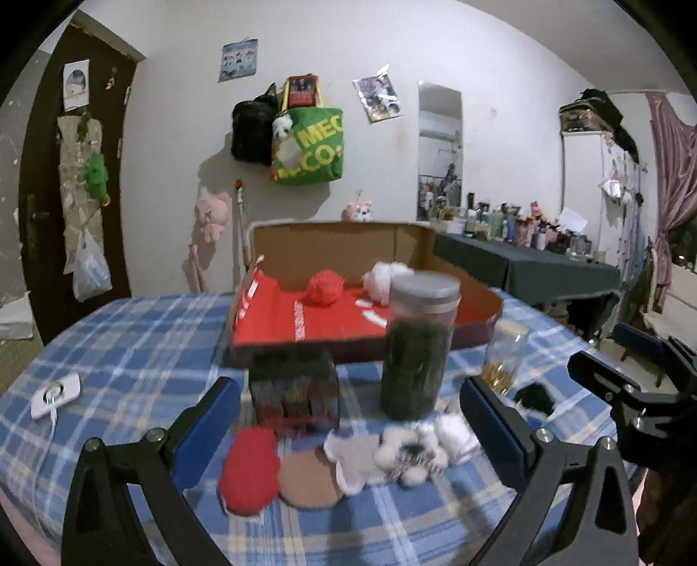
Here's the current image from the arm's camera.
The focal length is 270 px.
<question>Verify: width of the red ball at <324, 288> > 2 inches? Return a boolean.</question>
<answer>True</answer>
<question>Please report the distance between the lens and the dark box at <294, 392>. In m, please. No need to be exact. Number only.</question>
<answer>0.19</answer>
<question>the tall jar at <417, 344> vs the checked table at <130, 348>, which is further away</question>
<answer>checked table</answer>
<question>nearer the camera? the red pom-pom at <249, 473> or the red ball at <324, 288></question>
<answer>red pom-pom</answer>
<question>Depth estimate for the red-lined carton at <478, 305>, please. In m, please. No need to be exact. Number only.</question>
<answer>0.38</answer>
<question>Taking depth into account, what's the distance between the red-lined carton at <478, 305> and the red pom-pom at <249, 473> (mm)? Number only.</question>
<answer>375</answer>
